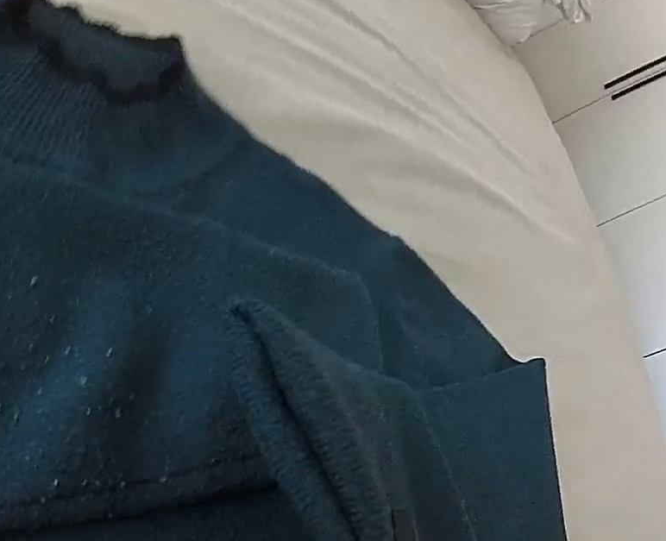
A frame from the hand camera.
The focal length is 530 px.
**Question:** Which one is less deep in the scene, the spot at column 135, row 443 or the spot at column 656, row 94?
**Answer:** That would be the spot at column 135, row 443.

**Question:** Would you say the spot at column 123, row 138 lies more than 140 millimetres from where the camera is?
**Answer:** yes

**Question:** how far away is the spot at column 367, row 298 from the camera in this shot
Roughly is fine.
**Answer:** The spot at column 367, row 298 sits about 280 millimetres away.

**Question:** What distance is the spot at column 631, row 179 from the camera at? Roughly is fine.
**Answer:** 1650 millimetres, roughly.

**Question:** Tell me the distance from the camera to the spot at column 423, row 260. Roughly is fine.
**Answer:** About 355 millimetres.

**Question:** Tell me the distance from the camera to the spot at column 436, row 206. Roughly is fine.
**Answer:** The depth is 439 millimetres.

